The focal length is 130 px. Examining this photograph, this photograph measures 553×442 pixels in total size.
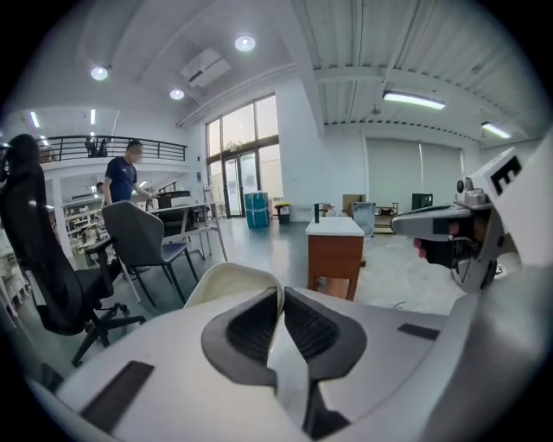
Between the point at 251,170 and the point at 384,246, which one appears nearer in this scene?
the point at 384,246

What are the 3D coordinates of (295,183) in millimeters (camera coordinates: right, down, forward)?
(481, -1098, 3559)

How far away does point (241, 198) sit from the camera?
468.1 cm

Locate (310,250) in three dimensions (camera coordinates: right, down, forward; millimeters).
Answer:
(240, 214, 960)

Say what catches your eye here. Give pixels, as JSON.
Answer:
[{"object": "cream dish", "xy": [227, 279]}]

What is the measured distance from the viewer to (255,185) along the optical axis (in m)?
4.399

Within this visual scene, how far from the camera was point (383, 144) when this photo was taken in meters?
2.622

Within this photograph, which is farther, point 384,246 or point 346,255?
point 384,246

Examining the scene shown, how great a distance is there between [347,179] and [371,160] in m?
0.881

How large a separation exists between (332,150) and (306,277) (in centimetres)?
324.4

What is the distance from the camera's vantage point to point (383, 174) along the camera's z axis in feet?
9.193

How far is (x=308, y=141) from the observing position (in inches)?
125.61

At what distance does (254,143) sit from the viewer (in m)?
4.042

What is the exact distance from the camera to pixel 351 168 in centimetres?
297.6

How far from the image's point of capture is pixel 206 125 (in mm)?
4660

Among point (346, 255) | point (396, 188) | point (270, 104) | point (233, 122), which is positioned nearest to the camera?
point (346, 255)

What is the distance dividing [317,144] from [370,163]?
4.888ft

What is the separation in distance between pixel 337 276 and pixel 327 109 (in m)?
3.183
